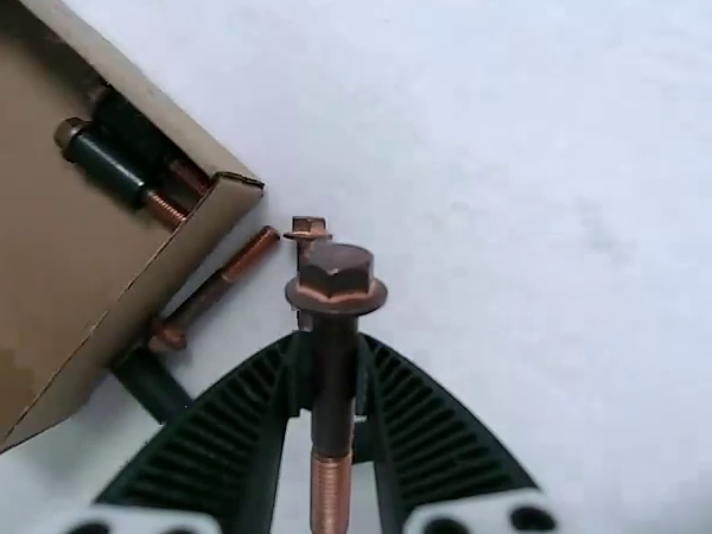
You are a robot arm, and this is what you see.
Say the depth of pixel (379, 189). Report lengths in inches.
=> 9.4 in.
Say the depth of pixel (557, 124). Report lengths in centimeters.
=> 22.8 cm.
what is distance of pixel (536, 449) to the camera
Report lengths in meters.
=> 0.234 m.
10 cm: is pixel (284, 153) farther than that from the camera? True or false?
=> True.
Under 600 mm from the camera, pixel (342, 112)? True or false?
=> True.
